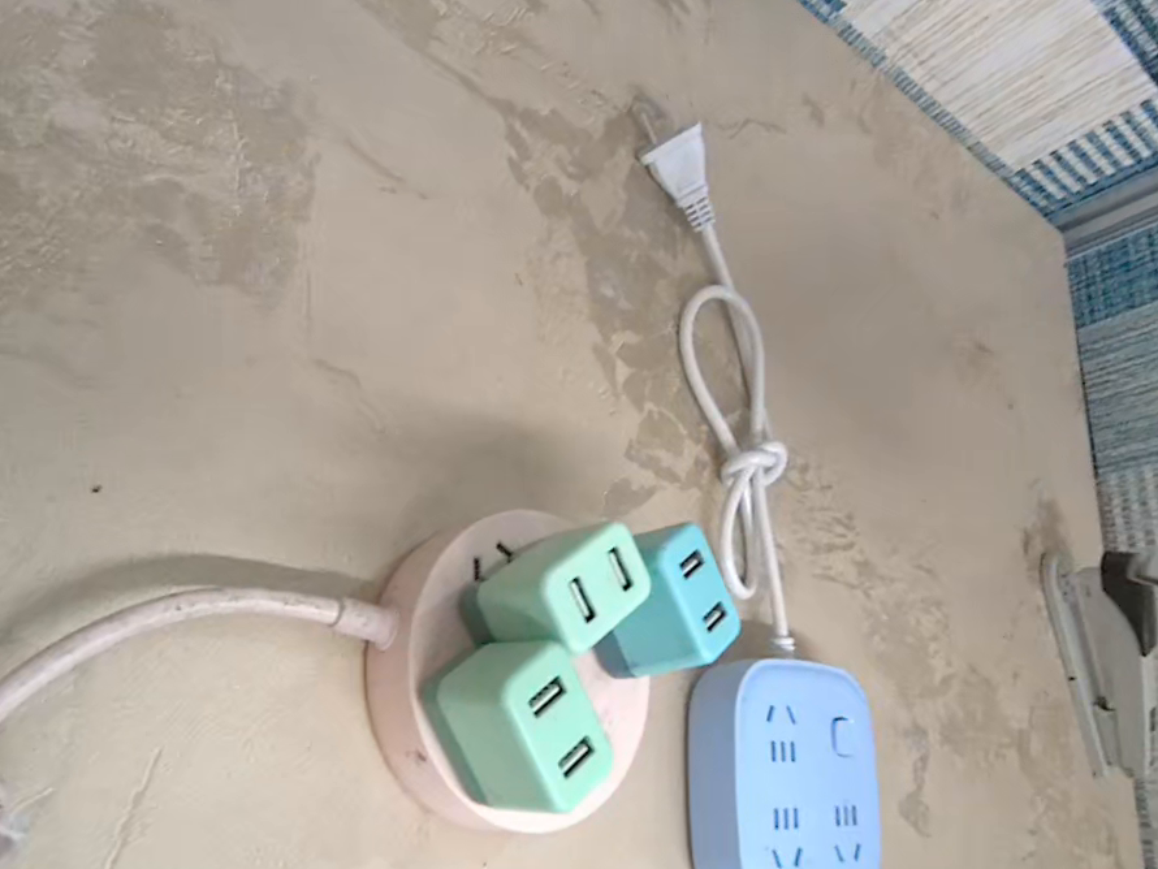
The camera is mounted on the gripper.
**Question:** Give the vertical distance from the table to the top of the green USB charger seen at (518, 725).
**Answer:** Its top is 7.7 centimeters up.

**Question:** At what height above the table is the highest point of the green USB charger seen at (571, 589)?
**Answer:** It reaches 7.5 centimeters.

